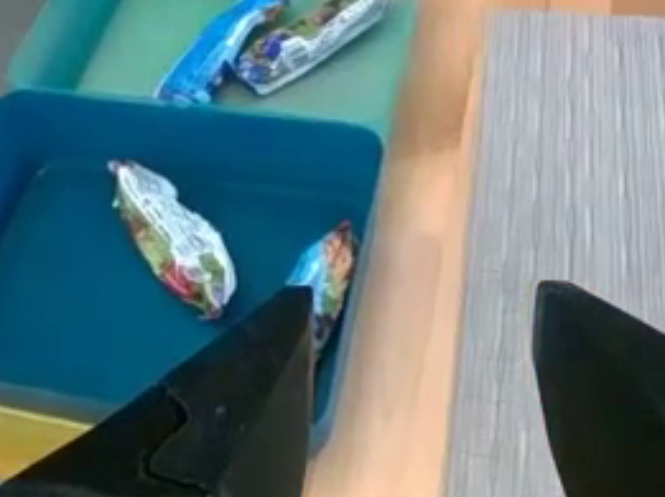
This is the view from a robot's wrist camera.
If the left and right halves of the photo were swapped, would the wrapper at (177,240) end up in the right half? -> Yes.
Would the right arm have the shorter reach to the wrapper at (177,240), if arms stood at the photo's left and right edges? -> No.
